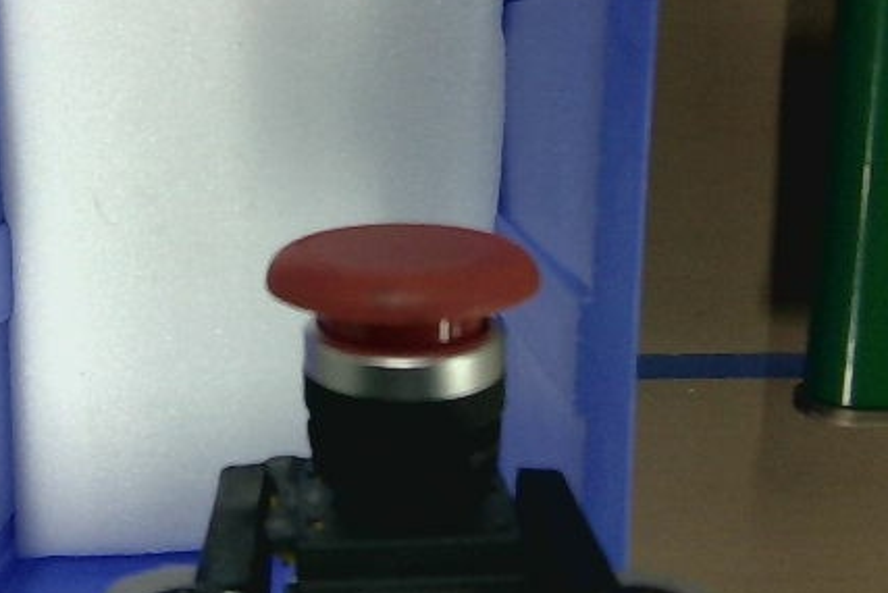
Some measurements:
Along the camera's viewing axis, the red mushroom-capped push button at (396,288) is 13.8 centimeters out.
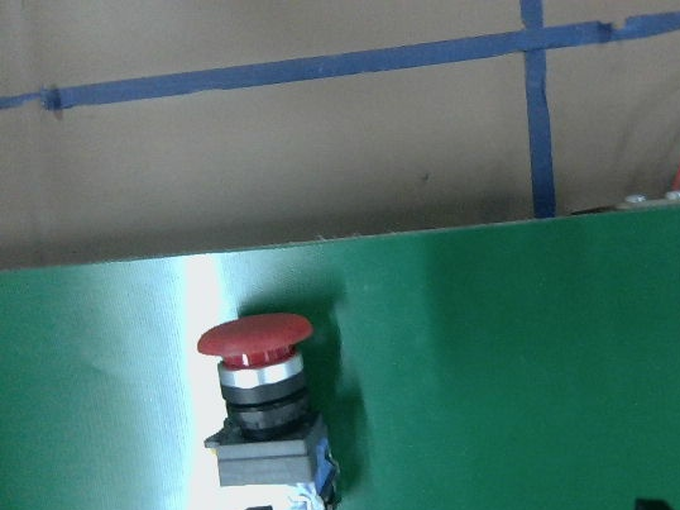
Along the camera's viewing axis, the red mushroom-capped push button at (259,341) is 20.0 centimeters out.
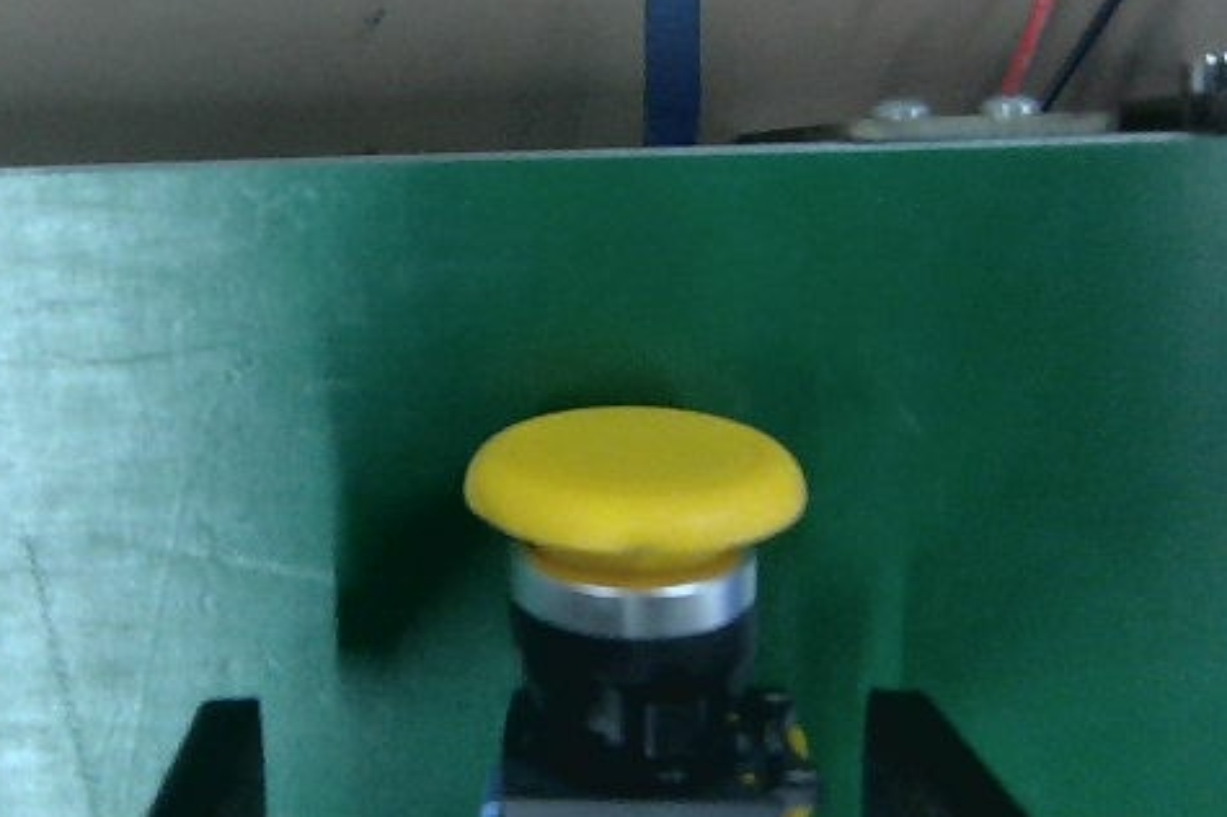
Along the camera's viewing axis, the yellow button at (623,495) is 14.0 centimeters out.
